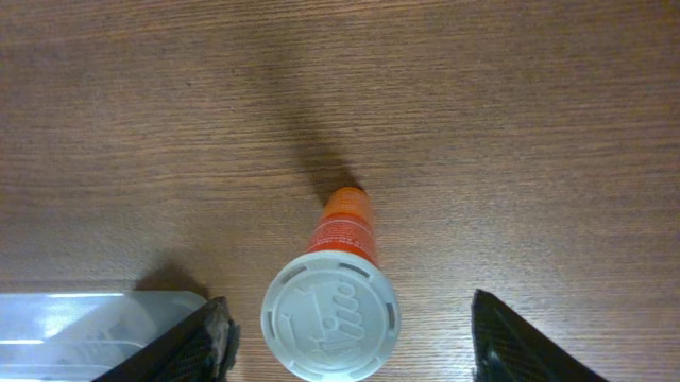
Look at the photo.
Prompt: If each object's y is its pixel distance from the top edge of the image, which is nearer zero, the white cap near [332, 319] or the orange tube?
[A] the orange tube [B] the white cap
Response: A

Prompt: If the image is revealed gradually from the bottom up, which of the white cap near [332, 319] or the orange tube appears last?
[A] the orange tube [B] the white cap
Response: A

